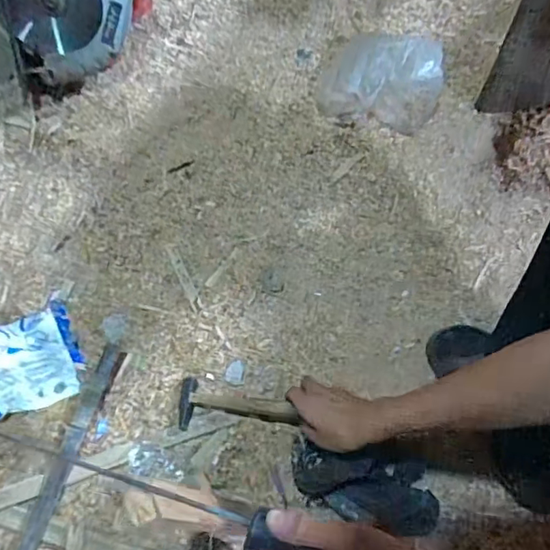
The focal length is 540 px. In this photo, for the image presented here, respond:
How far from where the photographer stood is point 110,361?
77.8 centimetres

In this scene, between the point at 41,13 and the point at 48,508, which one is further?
the point at 41,13

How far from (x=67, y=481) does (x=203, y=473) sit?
0.584 feet

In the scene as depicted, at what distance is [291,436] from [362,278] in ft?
0.859

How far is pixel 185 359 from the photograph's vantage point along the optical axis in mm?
783

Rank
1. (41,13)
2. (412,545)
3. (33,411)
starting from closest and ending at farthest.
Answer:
(412,545), (33,411), (41,13)

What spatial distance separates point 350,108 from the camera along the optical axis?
0.938 m

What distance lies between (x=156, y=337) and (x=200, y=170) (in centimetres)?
28.5

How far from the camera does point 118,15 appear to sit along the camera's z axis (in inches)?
34.82

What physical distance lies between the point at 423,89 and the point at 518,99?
0.499ft

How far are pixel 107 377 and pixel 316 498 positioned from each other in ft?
1.085

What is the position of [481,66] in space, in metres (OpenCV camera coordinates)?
(0.379, -0.379, 0.982)

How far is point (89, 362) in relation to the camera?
80.1cm

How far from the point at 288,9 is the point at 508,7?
421 millimetres

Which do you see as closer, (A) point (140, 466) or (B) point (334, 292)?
(A) point (140, 466)

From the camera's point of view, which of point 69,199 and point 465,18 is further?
point 465,18

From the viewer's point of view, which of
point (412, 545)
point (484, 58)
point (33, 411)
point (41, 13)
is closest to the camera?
point (412, 545)

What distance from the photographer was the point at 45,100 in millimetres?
967

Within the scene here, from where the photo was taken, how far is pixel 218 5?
40.24 inches

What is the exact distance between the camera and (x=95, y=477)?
74.1 cm

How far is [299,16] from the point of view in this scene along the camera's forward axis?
3.418 feet

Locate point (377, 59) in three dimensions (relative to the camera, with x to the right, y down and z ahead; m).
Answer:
(0.178, -0.366, 0.929)

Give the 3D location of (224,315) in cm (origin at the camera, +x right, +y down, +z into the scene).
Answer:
(-7.2, 6.1, 80.8)
